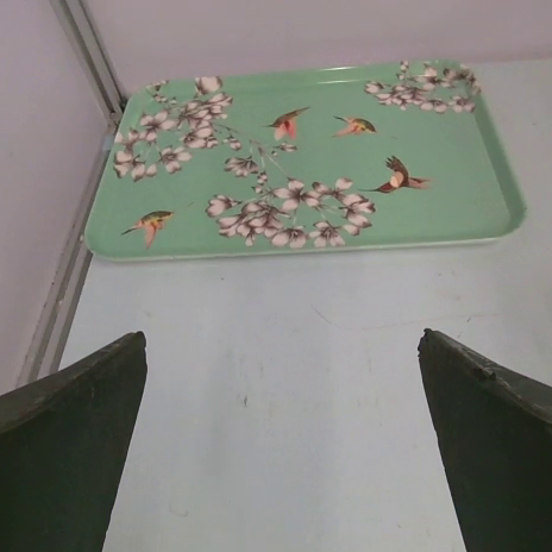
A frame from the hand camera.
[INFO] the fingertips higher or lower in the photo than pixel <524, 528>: higher
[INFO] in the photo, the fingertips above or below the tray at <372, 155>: below
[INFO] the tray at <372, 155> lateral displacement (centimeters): 10 to the right
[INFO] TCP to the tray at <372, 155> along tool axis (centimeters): 37
